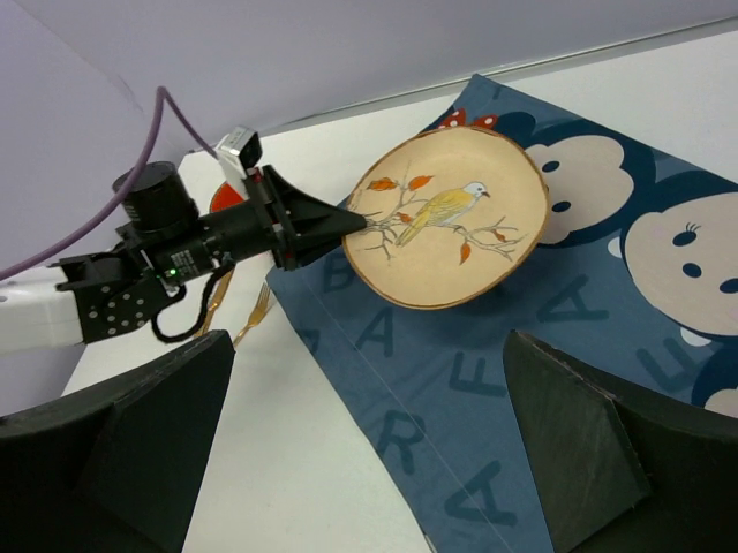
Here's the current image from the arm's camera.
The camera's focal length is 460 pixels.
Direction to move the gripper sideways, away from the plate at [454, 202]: left.
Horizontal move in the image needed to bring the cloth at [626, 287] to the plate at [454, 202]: left.
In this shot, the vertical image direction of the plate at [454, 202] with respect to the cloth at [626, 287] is up.
